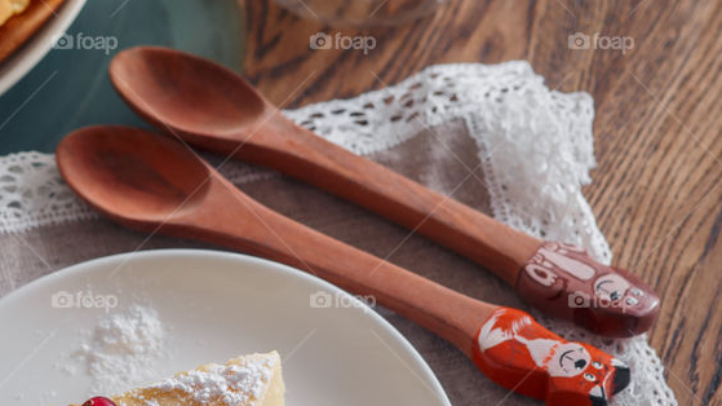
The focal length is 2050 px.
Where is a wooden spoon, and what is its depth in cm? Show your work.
Location: (251, 226)
Edge pixels: (62, 142), (618, 391)
Span in the image = √((618 - 62)² + (391 - 142)²) = 609 px
Real span ≈ 17.2 cm
Distance = focal length × real span / span in the image = 2050 × 17.2 / 609 = 57.9 cm
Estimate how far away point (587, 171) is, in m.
0.600
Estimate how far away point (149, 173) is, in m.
0.596
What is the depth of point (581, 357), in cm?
55.0
